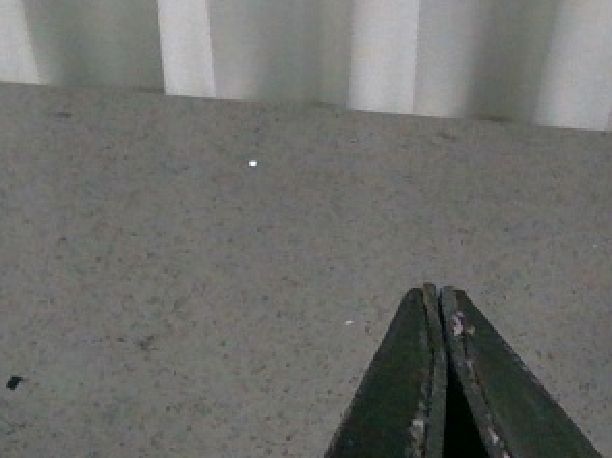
(1) How far is the point at (121, 430) away from the point at (488, 448)?
(A) 16.7 centimeters
(B) 8.1 centimeters
(C) 34.2 centimeters
(D) 70.0 centimeters
Solution: (C) 34.2 centimeters
(2) How far is the point at (538, 187) away from the point at (71, 191)?
(A) 30.7 centimeters
(B) 49.3 centimeters
(C) 11.9 centimeters
(D) 19.1 centimeters
Solution: (A) 30.7 centimeters
(3) How far is the point at (237, 181) away from the point at (276, 247)?
(A) 26.5 centimeters
(B) 13.9 centimeters
(C) 7.2 centimeters
(D) 50.8 centimeters
Solution: (C) 7.2 centimeters
(4) Find the depth of the point at (121, 430).
(A) 39.2 centimeters
(B) 24.9 centimeters
Solution: (A) 39.2 centimeters
